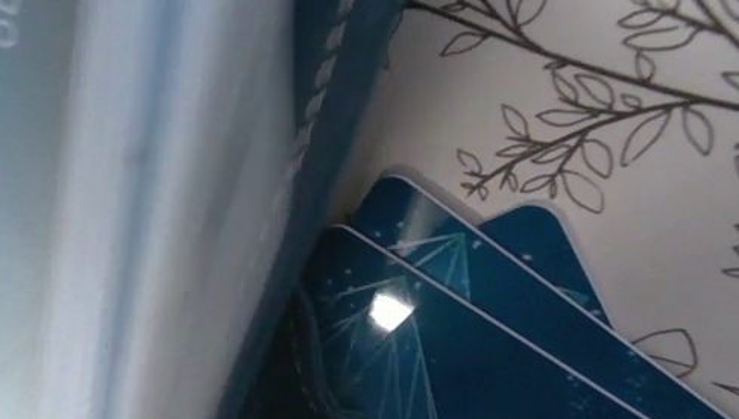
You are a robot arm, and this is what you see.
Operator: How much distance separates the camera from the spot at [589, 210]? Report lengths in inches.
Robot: 2.7 in
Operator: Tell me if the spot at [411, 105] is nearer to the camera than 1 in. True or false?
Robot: False
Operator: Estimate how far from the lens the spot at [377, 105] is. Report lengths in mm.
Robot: 74 mm
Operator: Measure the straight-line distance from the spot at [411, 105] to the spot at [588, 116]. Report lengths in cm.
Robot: 1.8 cm
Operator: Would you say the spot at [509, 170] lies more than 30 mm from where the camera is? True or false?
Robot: True
